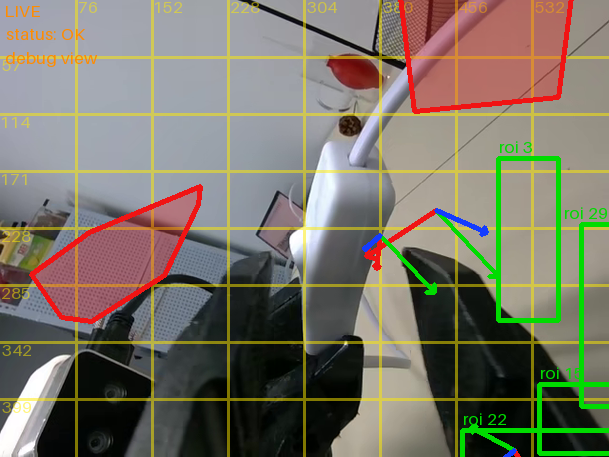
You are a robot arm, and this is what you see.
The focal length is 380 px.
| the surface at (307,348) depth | 99 millimetres |
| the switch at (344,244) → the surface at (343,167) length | 16 millimetres |
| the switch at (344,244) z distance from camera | 80 millimetres |
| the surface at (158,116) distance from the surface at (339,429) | 880 millimetres |
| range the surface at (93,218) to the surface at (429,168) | 1062 millimetres |
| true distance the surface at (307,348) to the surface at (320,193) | 43 millimetres |
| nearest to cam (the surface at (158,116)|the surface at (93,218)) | The surface at (158,116) |
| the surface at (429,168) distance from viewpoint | 353 millimetres |
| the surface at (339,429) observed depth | 106 millimetres |
